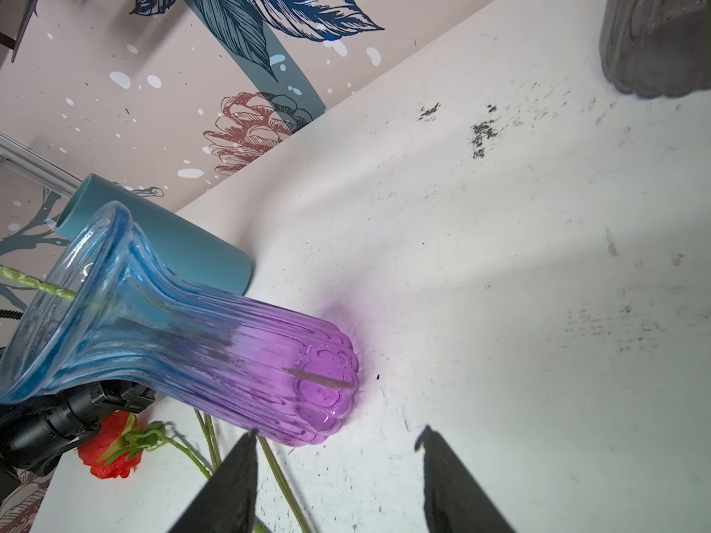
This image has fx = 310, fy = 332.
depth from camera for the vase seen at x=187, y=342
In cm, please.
17.7

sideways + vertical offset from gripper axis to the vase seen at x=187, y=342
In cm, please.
8.6 to the left and 2.7 down

